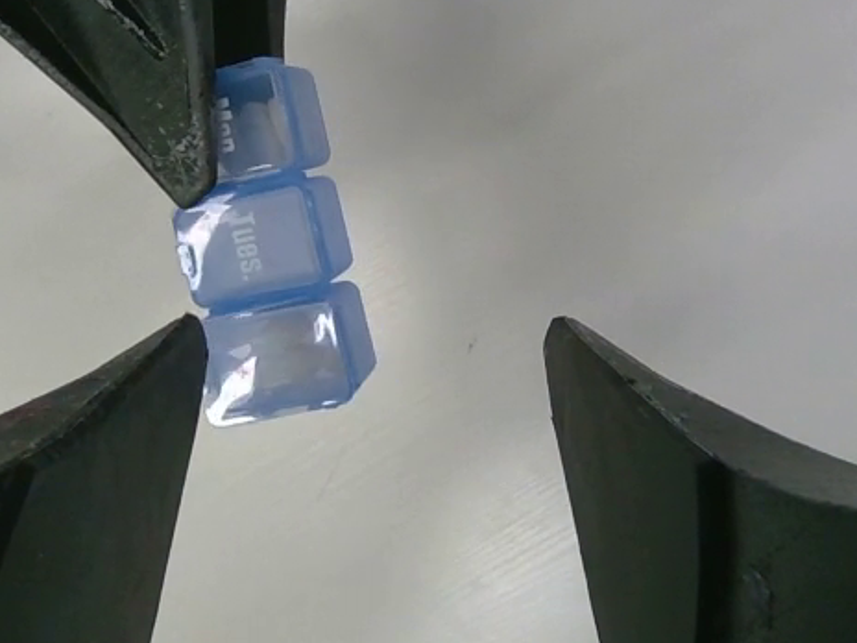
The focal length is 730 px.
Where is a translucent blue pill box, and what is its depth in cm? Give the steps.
Position in the image: (298, 355)
Opposite edges: (270, 305), (297, 410)
Apparent span = √((297 - 270)² + (410 - 305)²) = 108 px
Actual span ≈ 2.7 cm
Distance = focal length · actual span / apparent span = 730 · 2.7 / 108 = 18.3 cm
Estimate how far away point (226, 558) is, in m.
0.373
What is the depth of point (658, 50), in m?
0.358
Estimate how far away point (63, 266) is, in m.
0.399
